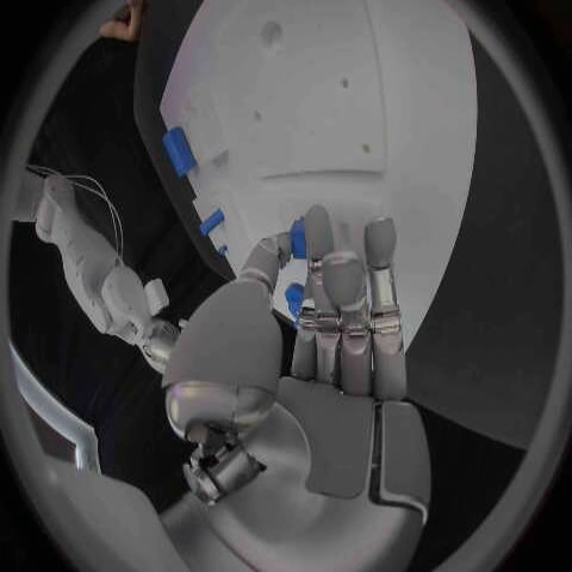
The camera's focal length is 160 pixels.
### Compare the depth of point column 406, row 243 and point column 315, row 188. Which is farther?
The more distant is point column 315, row 188.

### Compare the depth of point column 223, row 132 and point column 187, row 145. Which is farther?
The more distant is point column 187, row 145.

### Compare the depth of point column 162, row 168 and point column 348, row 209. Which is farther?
The more distant is point column 162, row 168.

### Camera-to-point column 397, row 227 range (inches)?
Estimated at 3.7 inches.

